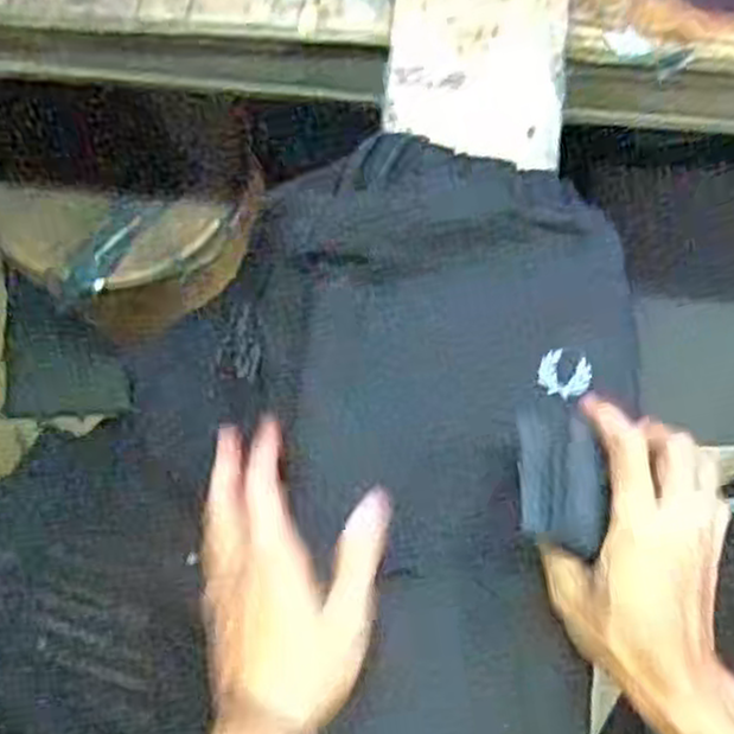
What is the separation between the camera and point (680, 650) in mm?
425

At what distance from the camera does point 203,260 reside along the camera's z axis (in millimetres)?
1170

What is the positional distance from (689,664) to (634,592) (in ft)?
0.145

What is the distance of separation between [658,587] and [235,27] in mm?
542

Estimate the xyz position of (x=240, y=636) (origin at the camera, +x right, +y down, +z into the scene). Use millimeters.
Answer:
(-63, 137, 440)

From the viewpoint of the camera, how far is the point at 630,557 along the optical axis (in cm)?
44.4

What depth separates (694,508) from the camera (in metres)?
0.455

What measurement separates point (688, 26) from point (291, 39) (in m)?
0.304

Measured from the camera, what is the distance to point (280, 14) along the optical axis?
74.0 cm

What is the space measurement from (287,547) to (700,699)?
0.219m

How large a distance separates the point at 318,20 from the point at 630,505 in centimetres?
46.5

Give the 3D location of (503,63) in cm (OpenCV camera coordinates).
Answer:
(10.1, -21.3, 68.0)

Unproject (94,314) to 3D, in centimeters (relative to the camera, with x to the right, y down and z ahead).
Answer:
(-33.0, -5.5, 114.2)

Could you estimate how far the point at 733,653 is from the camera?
1273 mm

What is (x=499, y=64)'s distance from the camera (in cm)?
68.0

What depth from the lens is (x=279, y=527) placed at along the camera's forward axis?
0.462 meters

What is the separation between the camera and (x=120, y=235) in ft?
3.823
